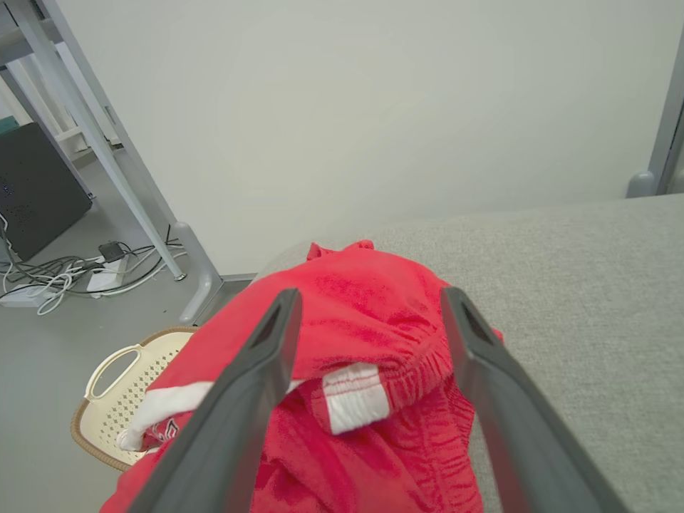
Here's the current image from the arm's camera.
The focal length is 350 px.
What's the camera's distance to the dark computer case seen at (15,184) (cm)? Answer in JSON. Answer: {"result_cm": 140.2}
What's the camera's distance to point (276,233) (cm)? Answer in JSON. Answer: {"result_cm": 79.1}
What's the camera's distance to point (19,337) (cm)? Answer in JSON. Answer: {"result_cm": 108.2}
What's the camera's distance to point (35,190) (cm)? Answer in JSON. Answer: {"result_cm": 148.7}
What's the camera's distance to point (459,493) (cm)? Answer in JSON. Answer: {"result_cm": 11.8}
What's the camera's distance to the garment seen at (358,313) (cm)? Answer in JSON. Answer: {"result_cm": 14.0}
